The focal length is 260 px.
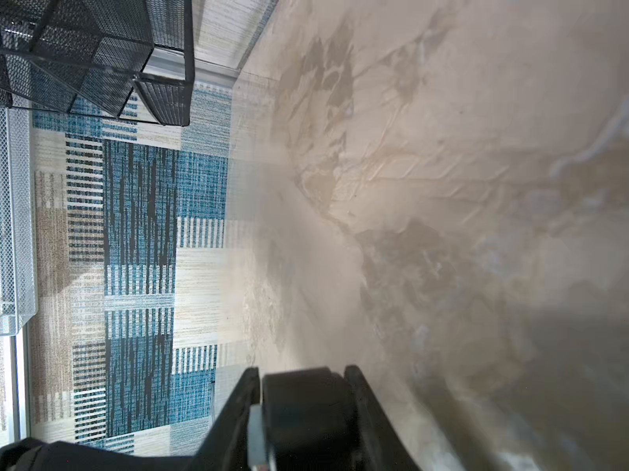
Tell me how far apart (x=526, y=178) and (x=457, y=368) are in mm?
54

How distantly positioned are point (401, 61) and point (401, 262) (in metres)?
0.074

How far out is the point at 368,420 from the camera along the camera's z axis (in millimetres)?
70

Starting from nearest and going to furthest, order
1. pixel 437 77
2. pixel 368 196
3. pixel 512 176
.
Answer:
1. pixel 512 176
2. pixel 437 77
3. pixel 368 196

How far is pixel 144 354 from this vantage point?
2.096 ft

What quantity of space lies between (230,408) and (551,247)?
8.8 centimetres

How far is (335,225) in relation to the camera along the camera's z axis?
0.148 metres

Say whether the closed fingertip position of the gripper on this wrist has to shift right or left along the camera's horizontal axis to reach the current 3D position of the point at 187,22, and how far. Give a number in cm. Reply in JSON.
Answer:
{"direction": "left", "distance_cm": 9.5}

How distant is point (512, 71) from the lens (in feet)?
0.233

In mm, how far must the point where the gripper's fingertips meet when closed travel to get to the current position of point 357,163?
94

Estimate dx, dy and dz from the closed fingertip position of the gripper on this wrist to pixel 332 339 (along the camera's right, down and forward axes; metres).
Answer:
(0.016, 0.005, 0.054)

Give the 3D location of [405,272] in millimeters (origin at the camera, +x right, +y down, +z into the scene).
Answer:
(34, 13, 102)

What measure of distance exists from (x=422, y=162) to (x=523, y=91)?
0.107ft

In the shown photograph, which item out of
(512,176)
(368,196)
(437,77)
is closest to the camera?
(512,176)

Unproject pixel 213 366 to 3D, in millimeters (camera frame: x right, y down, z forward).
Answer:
(-280, 339, 722)

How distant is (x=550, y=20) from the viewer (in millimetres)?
64

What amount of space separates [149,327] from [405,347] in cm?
70.8

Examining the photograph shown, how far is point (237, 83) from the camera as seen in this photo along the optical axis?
479 mm

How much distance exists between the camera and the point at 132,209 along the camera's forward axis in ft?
1.847

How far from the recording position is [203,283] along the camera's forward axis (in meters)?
0.663

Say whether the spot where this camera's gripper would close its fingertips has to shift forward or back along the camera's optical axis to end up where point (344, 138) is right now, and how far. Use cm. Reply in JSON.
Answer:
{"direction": "forward", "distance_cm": 4.8}

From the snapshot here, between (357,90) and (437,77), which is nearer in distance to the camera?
(437,77)

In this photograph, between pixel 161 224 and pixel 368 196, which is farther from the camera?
pixel 161 224

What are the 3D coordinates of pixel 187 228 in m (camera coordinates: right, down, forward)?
(-0.304, -0.017, 0.619)

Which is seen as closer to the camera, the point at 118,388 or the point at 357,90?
the point at 357,90

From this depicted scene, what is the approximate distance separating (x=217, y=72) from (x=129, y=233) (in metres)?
0.379

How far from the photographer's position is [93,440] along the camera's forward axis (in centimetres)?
62.8
